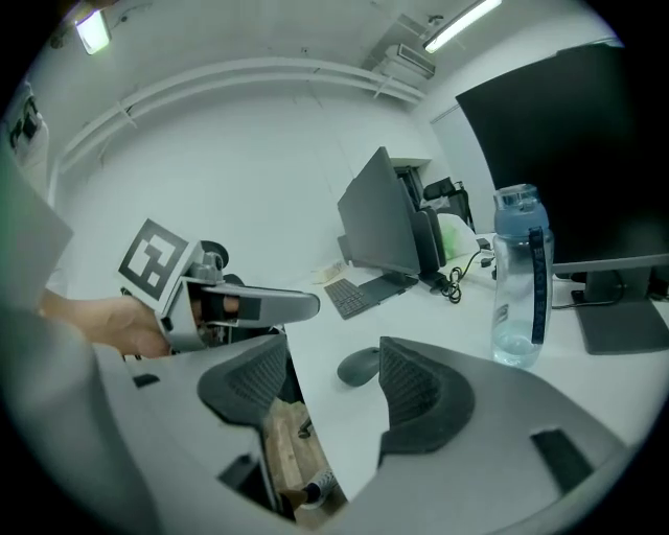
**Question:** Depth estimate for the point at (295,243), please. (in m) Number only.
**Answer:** 1.371

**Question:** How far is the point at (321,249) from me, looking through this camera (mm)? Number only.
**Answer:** 1459

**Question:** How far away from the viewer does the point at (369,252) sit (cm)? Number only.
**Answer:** 61.1

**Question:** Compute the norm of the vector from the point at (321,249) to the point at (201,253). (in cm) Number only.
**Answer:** 133.0

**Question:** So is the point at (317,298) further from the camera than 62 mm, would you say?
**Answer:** Yes.

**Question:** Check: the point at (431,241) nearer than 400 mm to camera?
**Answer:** No.

